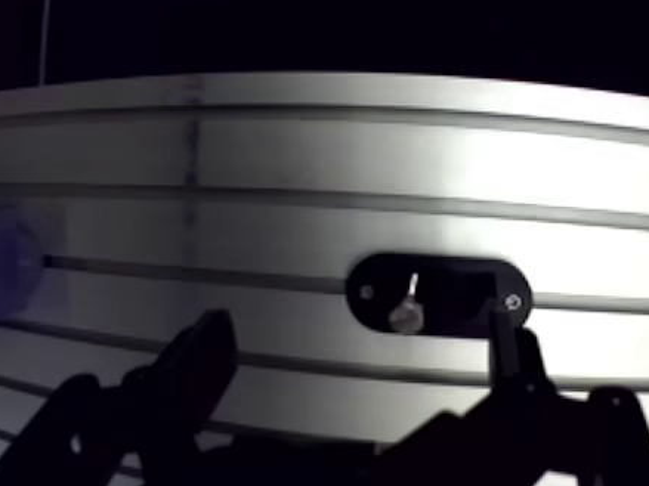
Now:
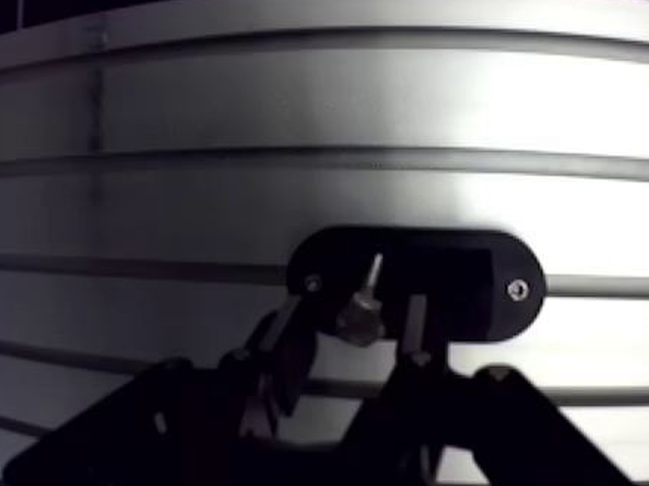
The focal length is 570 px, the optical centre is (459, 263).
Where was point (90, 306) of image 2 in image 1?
[178, 305]
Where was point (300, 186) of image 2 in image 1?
[357, 222]
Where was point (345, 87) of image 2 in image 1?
[393, 152]
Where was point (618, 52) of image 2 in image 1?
[591, 131]
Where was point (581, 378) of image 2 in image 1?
[559, 368]
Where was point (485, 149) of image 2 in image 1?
[492, 201]
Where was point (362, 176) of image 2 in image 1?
[403, 216]
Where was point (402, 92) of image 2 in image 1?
[435, 157]
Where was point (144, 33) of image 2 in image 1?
[235, 95]
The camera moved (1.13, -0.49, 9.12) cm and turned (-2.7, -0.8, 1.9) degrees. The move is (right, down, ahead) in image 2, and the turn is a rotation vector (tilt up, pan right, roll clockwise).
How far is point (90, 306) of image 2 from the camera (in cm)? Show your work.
In image 1: (178, 305)
Lens distortion: too large to triangulate
Depth by eye ≈ 23.6 cm
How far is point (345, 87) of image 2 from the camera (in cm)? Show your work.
In image 1: (393, 152)
Lens distortion: too large to triangulate
Depth by eye ≈ 21.9 cm
